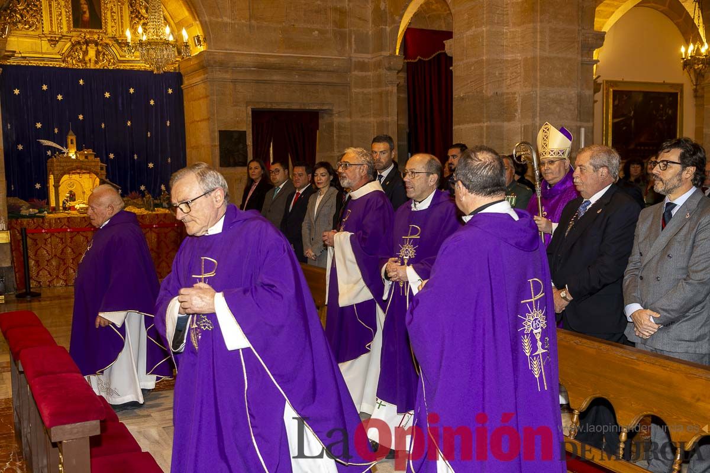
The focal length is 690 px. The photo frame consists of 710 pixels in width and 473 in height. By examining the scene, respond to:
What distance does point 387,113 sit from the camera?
1203 centimetres

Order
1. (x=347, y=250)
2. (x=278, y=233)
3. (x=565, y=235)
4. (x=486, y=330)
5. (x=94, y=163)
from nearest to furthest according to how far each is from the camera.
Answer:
(x=486, y=330), (x=278, y=233), (x=565, y=235), (x=347, y=250), (x=94, y=163)

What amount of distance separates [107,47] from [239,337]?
476 inches

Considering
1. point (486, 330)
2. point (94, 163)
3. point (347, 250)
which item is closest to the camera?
point (486, 330)

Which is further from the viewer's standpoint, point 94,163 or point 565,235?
point 94,163

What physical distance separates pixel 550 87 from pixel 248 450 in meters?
6.24

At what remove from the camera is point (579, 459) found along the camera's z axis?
368 centimetres

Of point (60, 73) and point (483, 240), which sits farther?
point (60, 73)

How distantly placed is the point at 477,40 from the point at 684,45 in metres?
8.42

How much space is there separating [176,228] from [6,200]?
271 centimetres

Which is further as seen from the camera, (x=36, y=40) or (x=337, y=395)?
(x=36, y=40)

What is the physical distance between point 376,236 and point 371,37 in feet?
26.4

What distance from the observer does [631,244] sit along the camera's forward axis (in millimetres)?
3990

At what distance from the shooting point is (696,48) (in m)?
13.2

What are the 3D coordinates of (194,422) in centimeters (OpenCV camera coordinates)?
(-68, 80, 295)

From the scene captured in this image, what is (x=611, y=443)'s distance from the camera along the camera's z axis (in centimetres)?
414

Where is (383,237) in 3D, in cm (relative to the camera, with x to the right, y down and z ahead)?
(20, 1, 498)

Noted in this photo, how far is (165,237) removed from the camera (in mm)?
11781

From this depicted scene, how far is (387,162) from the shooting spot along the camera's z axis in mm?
5945

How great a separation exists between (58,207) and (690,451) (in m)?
11.4

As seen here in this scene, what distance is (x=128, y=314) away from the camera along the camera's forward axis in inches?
217

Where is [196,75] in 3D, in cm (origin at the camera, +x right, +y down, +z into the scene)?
(-269, -273, 1169)

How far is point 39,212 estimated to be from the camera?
11680 millimetres
